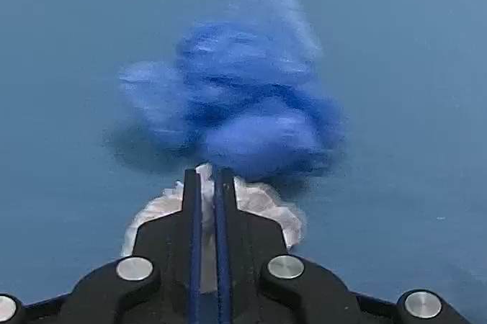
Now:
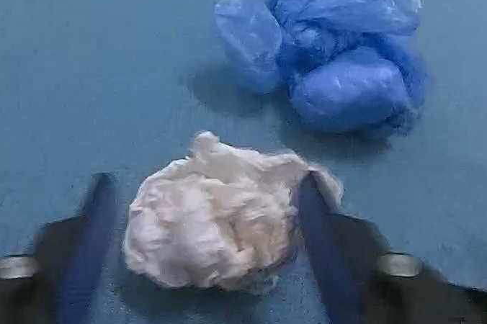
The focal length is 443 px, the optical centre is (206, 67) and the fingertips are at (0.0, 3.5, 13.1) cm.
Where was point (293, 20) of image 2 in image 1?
[198, 78]
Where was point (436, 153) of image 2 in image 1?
[364, 187]
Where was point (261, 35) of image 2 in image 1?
[169, 96]
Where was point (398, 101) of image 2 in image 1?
[302, 148]
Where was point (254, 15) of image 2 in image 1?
[162, 77]
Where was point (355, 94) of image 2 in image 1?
[258, 145]
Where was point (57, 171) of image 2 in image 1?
out of view
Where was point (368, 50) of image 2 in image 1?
[273, 101]
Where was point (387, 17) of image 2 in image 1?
[285, 69]
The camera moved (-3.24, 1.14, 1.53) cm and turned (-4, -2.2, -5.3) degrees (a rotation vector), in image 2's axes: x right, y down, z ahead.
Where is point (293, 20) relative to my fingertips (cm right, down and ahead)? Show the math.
In image 1: (198, 78)
Lens distortion: small
With the camera's turn undone = (198, 78) rotated by (4, 2.2, 5.3) degrees = (215, 47)
Disparity in x = 215 - 293 = -78 px
Pixels from centre = 215 - 206 = 9 px
Depth = (focal length * move right - pixels from centre * move ahead) / disparity = (443 * (-3.24) - 9 * 1.53) / (-78) = (-1435.32 - 13.77) / (-78) = -1449.09 / (-78) = 18.6 cm
Right of the camera = (x - centre x) * depth / focal length = (293 - 206) * 18.6 / 443 = 3.7 cm
Down from the camera = (y - centre y) * depth / focal length = (20 - 67) * 18.6 / 443 = -2.0 cm
From the fingertips = (right, down, depth) - fingertips = (3.7, -2.0, 18.6) - (0.0, 3.5, 13.1) = (3.7, -5.5, 5.5) cm
Between the fingers? no
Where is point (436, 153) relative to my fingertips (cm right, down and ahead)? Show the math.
In image 1: (364, 187)
Lens distortion: too large to triangulate
Estimated depth: about 19.0 cm
Right of the camera: about 11.1 cm
Down from the camera: about 4.2 cm
From the fingertips = (right, down, depth) - fingertips = (11.1, 4.2, 19.0) - (0.0, 3.5, 13.1) = (11.1, 0.7, 5.9) cm
Between the fingers? no
